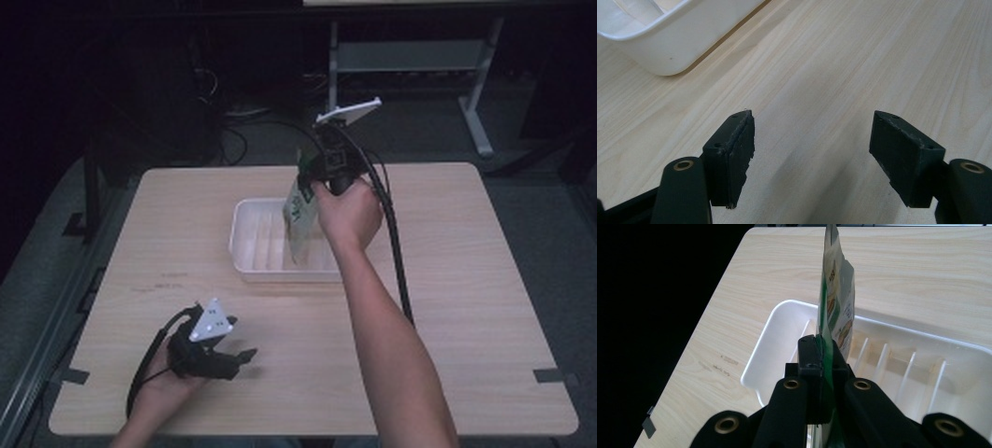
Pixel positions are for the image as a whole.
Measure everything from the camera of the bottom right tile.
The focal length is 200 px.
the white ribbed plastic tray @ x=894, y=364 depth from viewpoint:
260 millimeters
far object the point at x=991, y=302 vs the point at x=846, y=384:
The point at x=991, y=302
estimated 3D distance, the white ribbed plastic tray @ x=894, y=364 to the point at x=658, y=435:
463 millimeters
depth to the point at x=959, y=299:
255 millimeters
